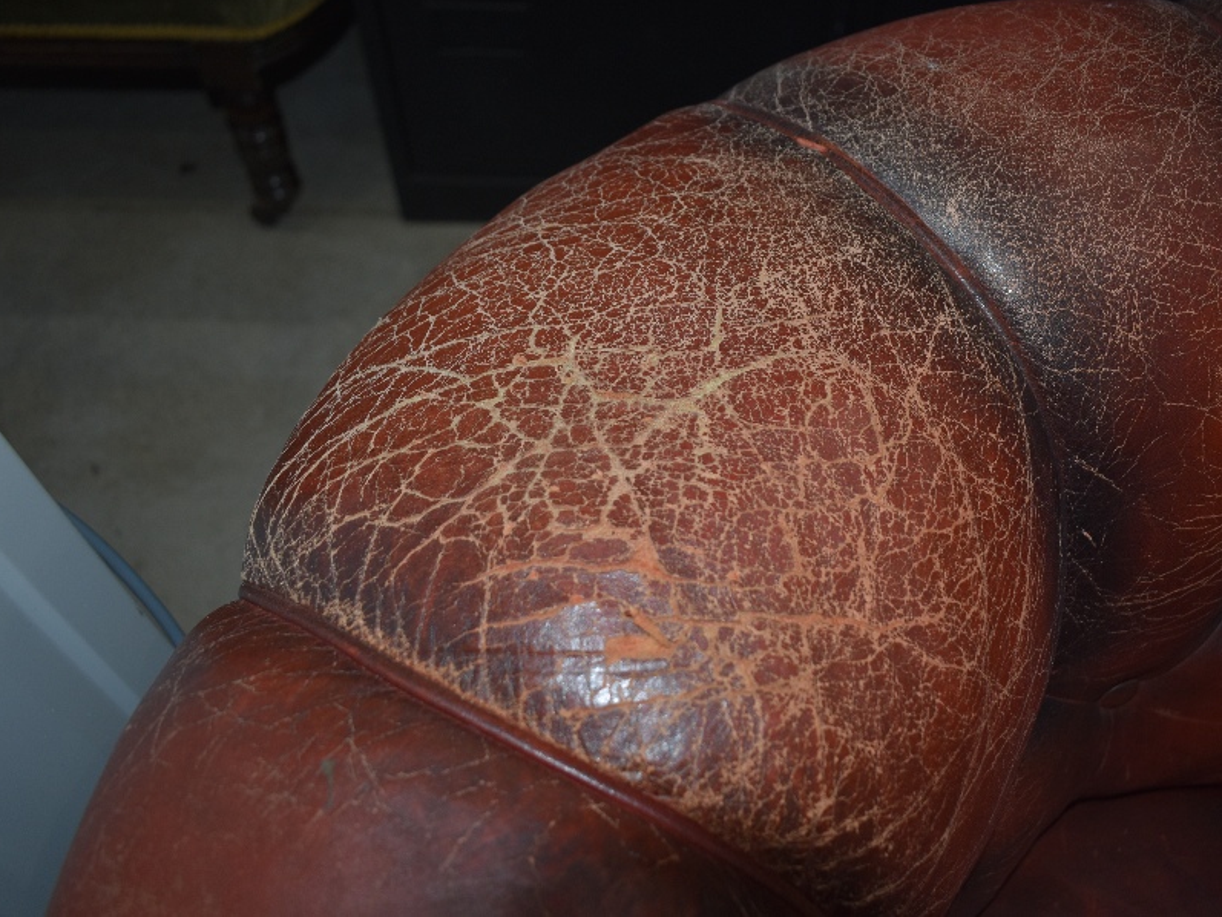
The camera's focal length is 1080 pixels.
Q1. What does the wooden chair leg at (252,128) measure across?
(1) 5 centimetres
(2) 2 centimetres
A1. (1) 5 centimetres

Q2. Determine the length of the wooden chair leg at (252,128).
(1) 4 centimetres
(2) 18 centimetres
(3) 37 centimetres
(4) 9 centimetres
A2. (2) 18 centimetres

